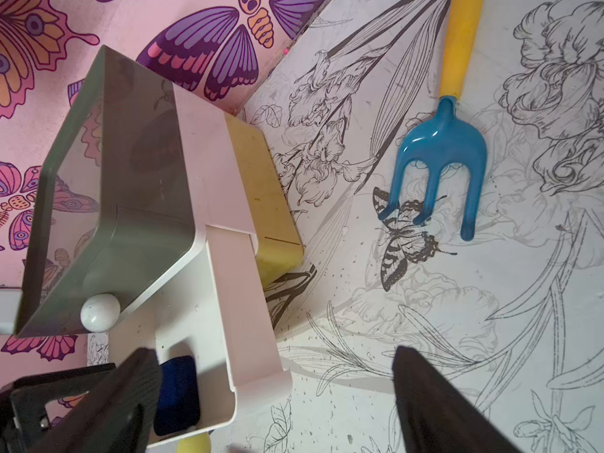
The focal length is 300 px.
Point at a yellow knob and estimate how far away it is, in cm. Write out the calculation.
Location: (194, 448)
Edges: (176, 450), (210, 450)
Apparent size = 210 - 176 = 34 px
Real size ≈ 2.7 cm
Distance from the camera = focal length · real size / apparent size = 300 · 2.7 / 34 = 23.8 cm
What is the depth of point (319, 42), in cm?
39.6
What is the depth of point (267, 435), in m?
0.326
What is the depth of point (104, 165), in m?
0.209
